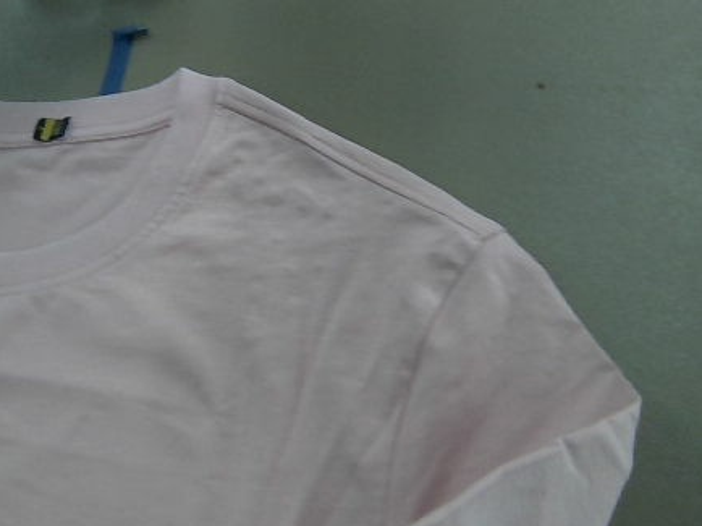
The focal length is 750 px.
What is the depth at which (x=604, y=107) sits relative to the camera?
0.294m

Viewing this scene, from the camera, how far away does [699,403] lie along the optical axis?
250mm

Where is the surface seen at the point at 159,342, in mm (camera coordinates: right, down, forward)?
(-74, 31, 286)

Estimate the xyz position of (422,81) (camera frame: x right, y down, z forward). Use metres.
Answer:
(0.029, -0.074, 0.310)

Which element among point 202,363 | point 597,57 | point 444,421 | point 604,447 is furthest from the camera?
point 597,57

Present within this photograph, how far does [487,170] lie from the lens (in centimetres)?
29.2

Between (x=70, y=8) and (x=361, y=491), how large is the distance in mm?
264

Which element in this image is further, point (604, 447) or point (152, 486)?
point (152, 486)

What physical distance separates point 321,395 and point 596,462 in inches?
3.81

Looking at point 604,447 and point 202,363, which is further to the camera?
point 202,363

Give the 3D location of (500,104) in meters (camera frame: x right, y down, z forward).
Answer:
(0.059, -0.063, 0.301)

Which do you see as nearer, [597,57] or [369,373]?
[369,373]

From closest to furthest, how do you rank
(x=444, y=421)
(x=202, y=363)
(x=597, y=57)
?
1. (x=444, y=421)
2. (x=202, y=363)
3. (x=597, y=57)

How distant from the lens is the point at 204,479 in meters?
0.264

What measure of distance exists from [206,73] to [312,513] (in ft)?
0.631

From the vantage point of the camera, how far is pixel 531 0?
0.316 m

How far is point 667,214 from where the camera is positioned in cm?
27.5

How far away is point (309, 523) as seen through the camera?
253mm

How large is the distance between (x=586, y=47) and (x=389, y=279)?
0.123 meters

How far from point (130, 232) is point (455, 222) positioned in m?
0.132

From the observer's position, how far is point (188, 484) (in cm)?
26.4

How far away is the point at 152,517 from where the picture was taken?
0.262m

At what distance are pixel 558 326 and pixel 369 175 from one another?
0.092m
